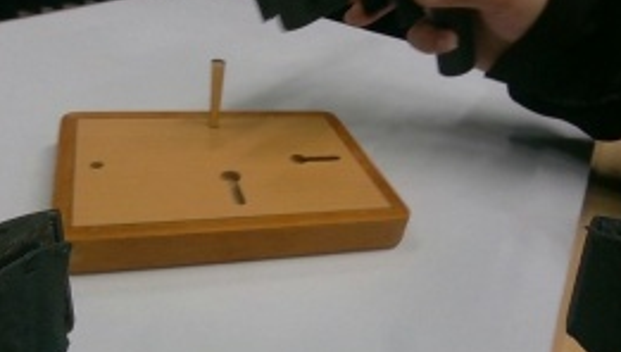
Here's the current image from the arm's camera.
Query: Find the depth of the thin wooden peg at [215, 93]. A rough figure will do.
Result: 0.30 m
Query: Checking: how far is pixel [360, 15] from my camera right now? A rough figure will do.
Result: 0.35 m
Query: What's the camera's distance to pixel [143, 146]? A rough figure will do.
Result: 0.28 m
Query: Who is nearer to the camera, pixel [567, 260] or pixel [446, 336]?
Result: Pixel [446, 336]
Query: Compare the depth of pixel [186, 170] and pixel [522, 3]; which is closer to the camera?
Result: Pixel [186, 170]
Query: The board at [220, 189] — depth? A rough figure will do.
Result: 0.26 m
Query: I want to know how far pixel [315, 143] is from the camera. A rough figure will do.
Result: 0.31 m
